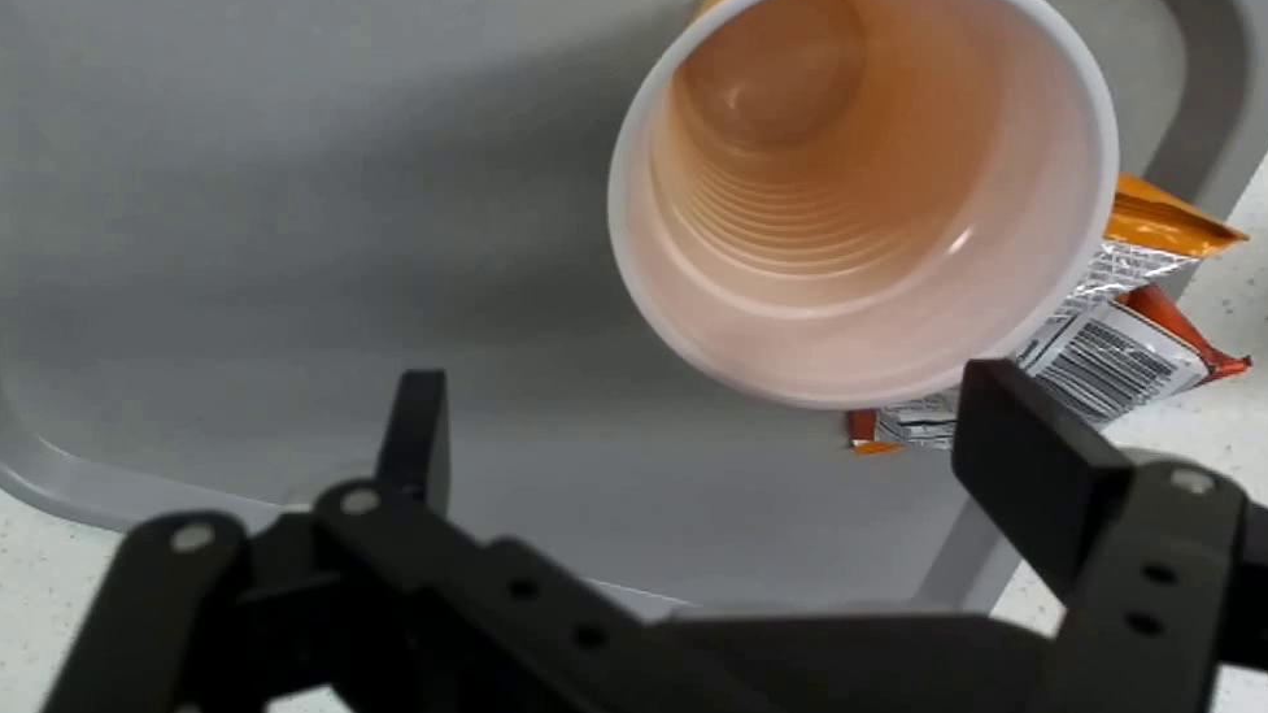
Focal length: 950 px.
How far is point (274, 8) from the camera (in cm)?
29.8
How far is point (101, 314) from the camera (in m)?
0.36
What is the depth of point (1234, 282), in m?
0.30
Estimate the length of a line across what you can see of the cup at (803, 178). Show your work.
Physical size: about 9.1 cm
Opposite edges: (610, 178), (1115, 178)
Size in pixels = 1115 - 610 = 505 px
